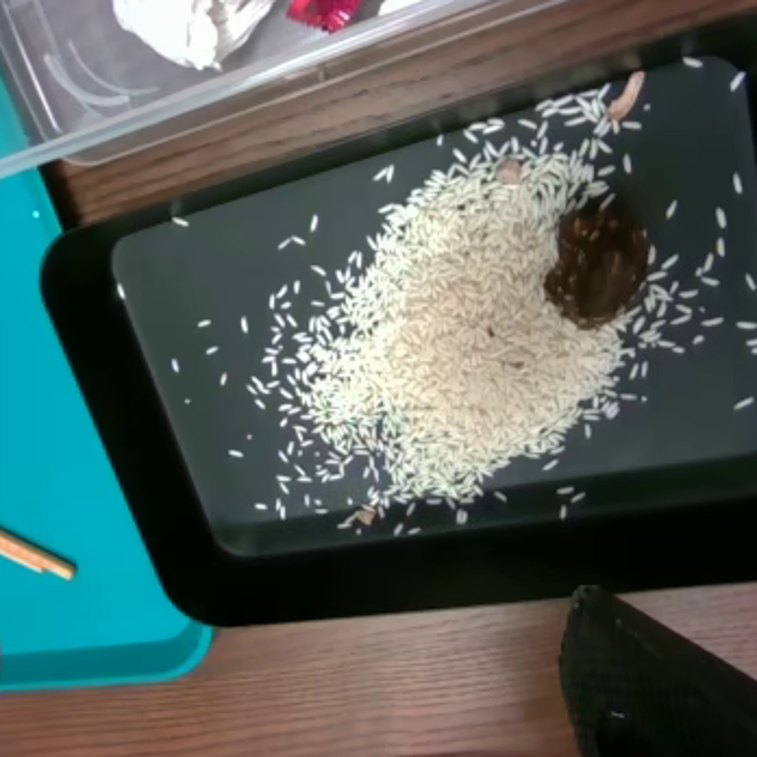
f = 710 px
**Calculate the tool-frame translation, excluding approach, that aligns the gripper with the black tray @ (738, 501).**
right: 18.3 centimeters and down: 9.3 centimeters

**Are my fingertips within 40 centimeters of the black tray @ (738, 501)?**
yes

